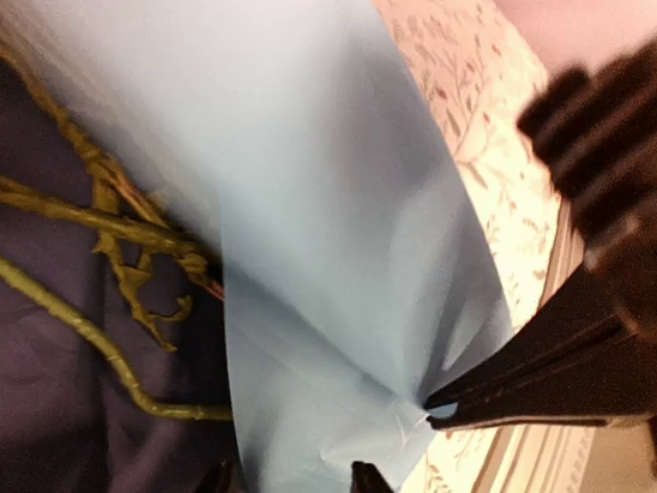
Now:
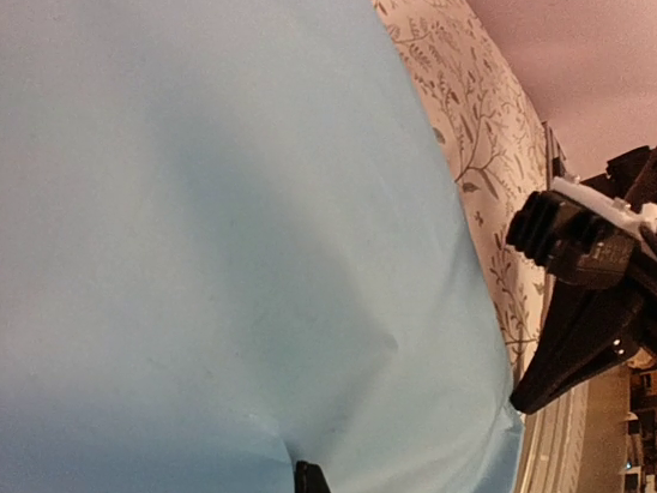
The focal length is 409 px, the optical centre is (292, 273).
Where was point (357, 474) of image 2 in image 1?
[286, 435]
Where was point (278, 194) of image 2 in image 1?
[218, 220]
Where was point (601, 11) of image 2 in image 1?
out of view
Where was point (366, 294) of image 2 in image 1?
[299, 292]
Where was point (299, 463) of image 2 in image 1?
on the gripper
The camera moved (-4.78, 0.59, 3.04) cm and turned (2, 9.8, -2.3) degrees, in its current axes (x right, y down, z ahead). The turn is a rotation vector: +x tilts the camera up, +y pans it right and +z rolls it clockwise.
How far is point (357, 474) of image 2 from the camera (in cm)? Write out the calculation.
Same point in image 1: (286, 435)
Lens distortion: too large to triangulate
Depth by eye: about 10.8 cm
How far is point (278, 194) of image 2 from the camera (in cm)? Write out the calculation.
Same point in image 1: (218, 220)
Lens distortion: small
Corrected for the turn = (218, 220) rotated by (-2, -9.8, 2.3) degrees = (145, 228)
Shift in x = 145 - 278 = -133 px
Pixels from centre = 145 - 292 = -147 px
Depth = (focal length * move right - pixels from centre * move ahead) / shift = (409 * (-4.78) - (-147) * 3.04) / (-133) = (-1955.02 - (-446.88)) / (-133) = -1508.14 / (-133) = 11.3 cm
